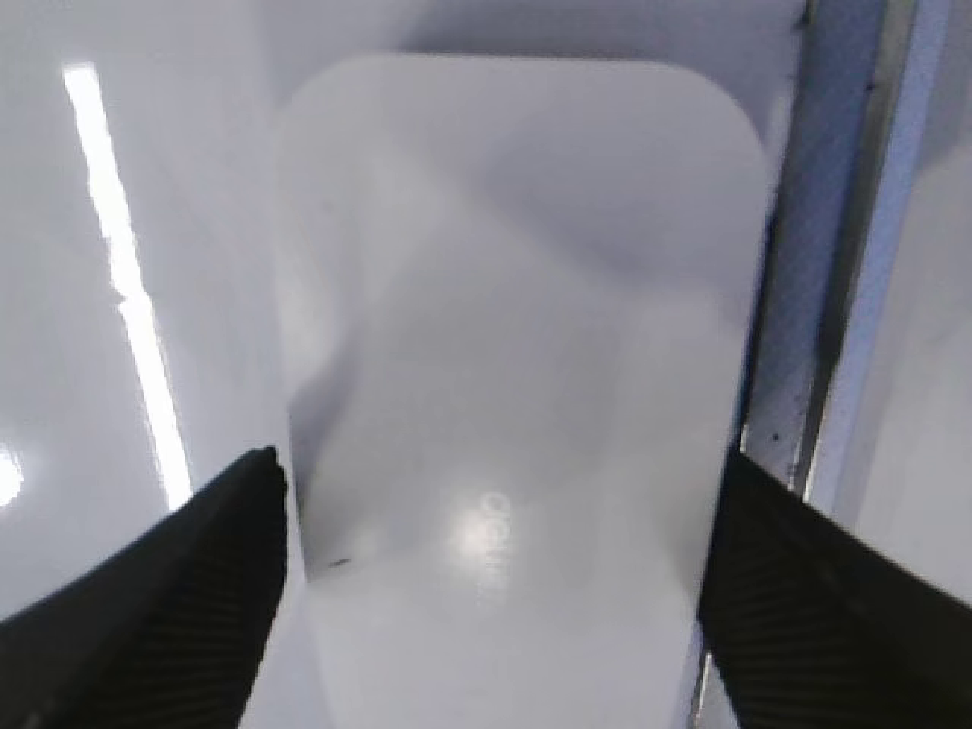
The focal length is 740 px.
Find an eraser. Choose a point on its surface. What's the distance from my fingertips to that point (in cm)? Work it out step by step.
Where the fingertips would meet: pixel (482, 492), depth ≈ 12.1 cm
Eraser: pixel (517, 348), depth ≈ 9.8 cm
Forward = object depth − fingertip depth = 9.8 − 12.1 = -2.3 cm
Right of the fingertips ≈ 0.5 cm
Down from the fingertips ≈ -2.4 cm
Distance = √(forward² + right² + down²) = √((-2.3)² + 0.5² + (-2.4)²) = 3.4 cm
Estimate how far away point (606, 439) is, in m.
0.102
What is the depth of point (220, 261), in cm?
13.8
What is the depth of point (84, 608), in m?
0.075
